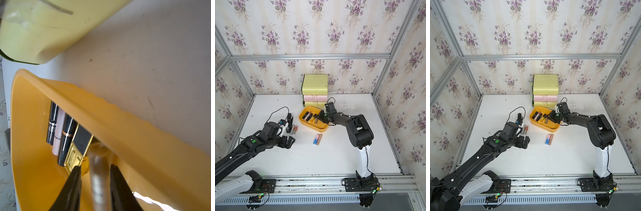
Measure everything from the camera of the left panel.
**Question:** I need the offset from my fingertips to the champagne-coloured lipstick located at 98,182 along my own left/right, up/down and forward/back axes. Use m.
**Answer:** right by 0.004 m / down by 0.020 m / forward by 0.004 m

